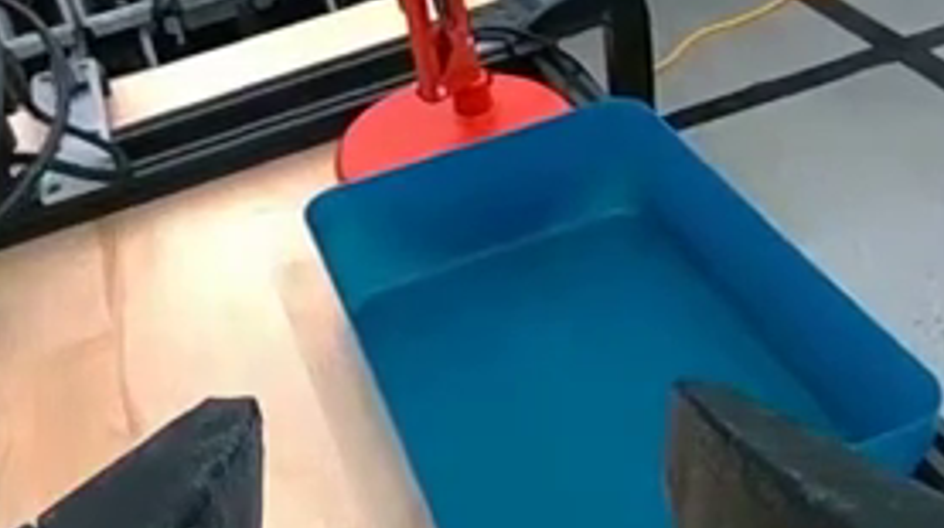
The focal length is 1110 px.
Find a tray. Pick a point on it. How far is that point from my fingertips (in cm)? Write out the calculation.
Where the fingertips would meet: pixel (461, 423), depth ≈ 10.9 cm
Tray: pixel (567, 277), depth ≈ 57.9 cm
Ahead = object depth − fingertip depth = 57.9 − 10.9 = 47.0 cm
Right of the fingertips ≈ 10.1 cm
Down from the fingertips ≈ 0.4 cm
Total distance = √(ahead² + right² + down²) = √(47.0² + 10.1² + 0.4²) = 48.1 cm
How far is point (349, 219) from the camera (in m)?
0.57
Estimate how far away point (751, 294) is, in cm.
51.3
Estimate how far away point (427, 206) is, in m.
0.58
